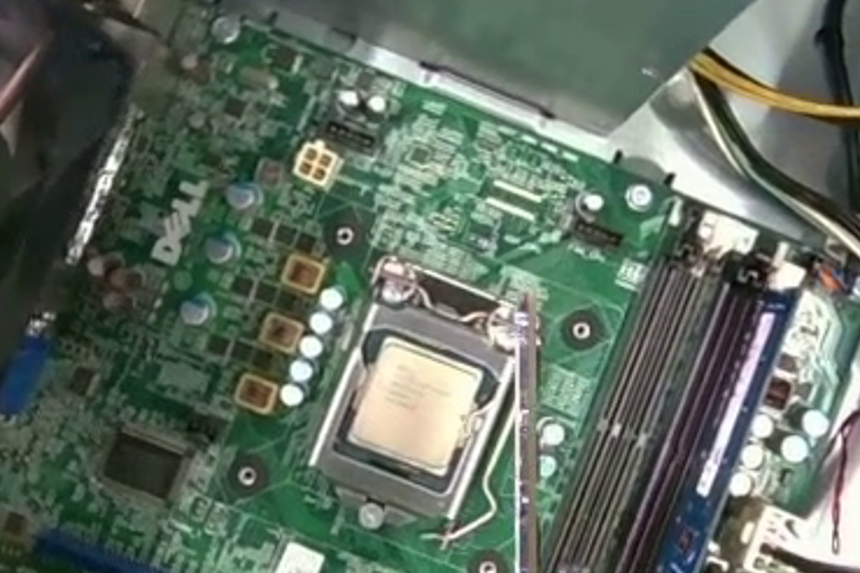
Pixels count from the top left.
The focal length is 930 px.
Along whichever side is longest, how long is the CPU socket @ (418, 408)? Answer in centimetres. 6.7 centimetres
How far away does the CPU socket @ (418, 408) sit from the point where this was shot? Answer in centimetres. 26.6 centimetres
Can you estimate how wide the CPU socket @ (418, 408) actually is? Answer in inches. 1.9 inches
